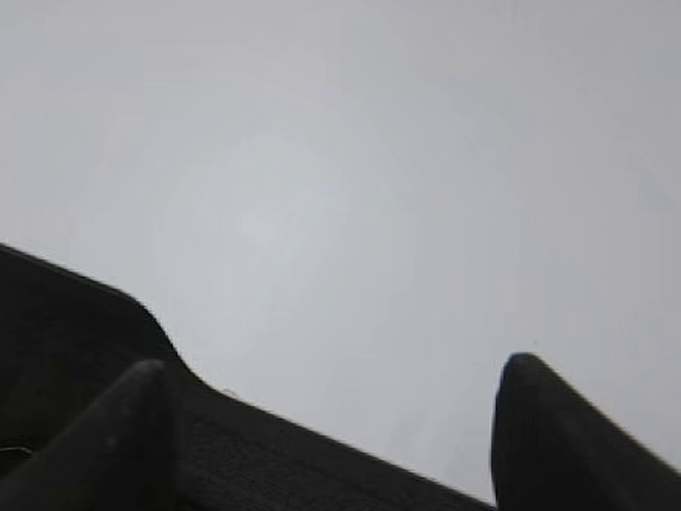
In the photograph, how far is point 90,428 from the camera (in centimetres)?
9.5

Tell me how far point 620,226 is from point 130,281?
8.40 inches

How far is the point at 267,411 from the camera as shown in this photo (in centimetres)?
30.7

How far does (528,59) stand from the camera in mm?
360

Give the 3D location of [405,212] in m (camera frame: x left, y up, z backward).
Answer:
(-0.029, 0.019, -0.335)

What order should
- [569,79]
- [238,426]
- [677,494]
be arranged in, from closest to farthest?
[677,494] < [569,79] < [238,426]

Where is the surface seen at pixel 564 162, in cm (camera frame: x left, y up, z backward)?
(-10.1, 4.2, -34.1)

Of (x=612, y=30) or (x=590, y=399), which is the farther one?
(x=612, y=30)

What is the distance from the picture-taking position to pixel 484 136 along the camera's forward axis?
346 millimetres

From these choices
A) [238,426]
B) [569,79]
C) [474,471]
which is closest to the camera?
[474,471]

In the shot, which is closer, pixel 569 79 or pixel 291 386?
pixel 291 386

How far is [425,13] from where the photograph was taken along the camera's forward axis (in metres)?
0.370

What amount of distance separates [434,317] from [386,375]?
32 millimetres

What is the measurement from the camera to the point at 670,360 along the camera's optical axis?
309 millimetres

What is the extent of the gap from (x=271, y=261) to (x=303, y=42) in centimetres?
11.2

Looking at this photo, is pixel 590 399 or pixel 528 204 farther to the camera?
pixel 528 204

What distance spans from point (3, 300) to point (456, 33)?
34.81 inches

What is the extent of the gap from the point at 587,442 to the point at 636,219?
26.3cm

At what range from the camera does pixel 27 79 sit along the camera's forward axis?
364 mm

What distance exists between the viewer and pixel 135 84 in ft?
1.185

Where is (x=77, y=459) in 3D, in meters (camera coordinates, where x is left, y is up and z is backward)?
(0.030, -0.024, -0.088)

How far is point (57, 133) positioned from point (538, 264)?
0.740ft

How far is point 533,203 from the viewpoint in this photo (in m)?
0.334
